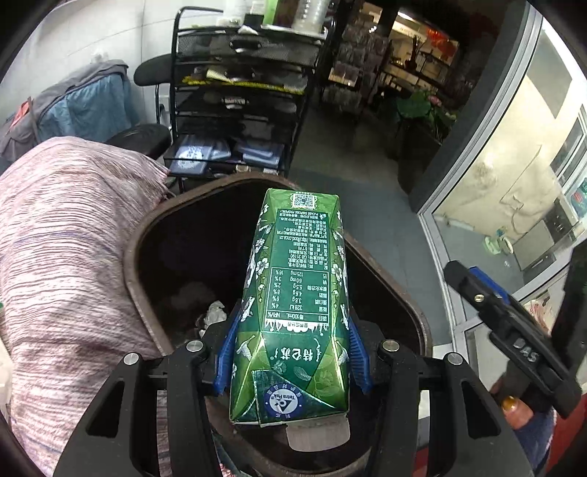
Which is closer: the point at 265,295, the point at 297,214? the point at 265,295
I'd like the distance from the camera to the point at 403,213. ~136.8 cm
What's the distance from my viewpoint to the point at 283,160? ~59.7 cm
From the camera, how far is the point at 254,153? ~57.4 cm
